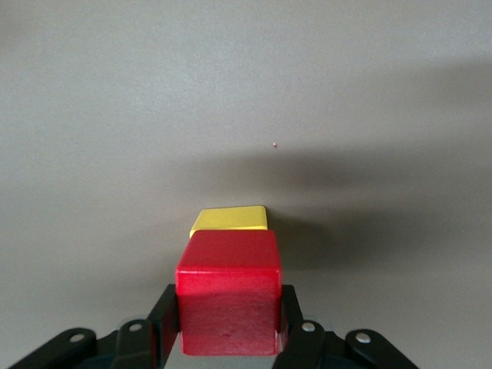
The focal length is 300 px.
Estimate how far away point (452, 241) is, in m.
0.24
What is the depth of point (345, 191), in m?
0.23
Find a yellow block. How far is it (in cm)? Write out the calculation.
Pixel: (229, 218)
Edge pixels: (194, 223), (266, 215)
Apparent span = sqrt((266 - 194)**2 + (223 - 215)**2) = 72 px
Real span ~ 5.1 cm
Distance = focal length * real span / apparent span = 300 * 5.1 / 72 = 21.2 cm
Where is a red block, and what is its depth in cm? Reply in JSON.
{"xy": [229, 291], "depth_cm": 14.2}
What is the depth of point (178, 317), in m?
0.15
